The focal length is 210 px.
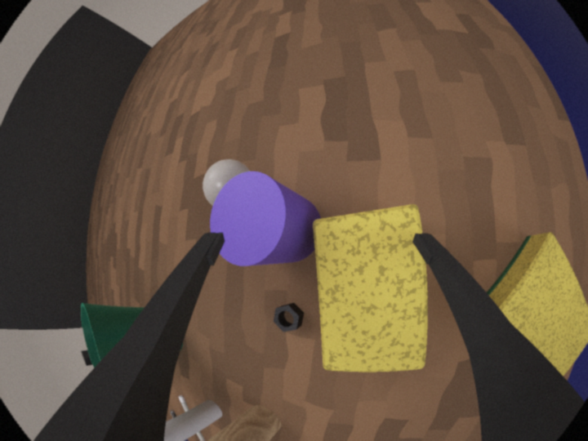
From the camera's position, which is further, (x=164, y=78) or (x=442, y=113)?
(x=164, y=78)

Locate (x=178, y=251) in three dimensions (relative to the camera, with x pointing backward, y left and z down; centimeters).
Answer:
(-22.0, 13.4, 3.6)

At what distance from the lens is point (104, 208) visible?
0.398 meters

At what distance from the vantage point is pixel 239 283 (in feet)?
0.579

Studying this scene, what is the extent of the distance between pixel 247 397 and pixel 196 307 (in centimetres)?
10.9

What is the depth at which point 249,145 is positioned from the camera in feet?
0.637

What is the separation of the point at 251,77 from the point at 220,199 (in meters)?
0.184

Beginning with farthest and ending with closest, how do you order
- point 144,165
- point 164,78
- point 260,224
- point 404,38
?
point 164,78
point 144,165
point 404,38
point 260,224

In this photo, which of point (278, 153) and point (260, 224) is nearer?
point (260, 224)

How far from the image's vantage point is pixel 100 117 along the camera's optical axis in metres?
0.497

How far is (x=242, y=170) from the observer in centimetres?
15.6

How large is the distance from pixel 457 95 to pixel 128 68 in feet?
3.562

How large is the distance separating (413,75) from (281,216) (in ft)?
0.547

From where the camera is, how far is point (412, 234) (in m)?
0.092

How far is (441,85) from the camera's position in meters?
0.122

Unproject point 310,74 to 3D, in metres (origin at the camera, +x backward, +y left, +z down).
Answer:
(-0.177, -0.017, -0.145)

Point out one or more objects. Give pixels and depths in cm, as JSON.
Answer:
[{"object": "pen", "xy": [186, 408], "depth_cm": 18.7}, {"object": "nut", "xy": [282, 320], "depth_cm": 15.0}, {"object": "sponge", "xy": [371, 291], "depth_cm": 9.7}, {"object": "ball", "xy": [220, 176], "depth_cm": 14.7}, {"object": "cylinder", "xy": [263, 221], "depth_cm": 10.6}]

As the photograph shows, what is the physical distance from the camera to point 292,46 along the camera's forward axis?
0.195 metres
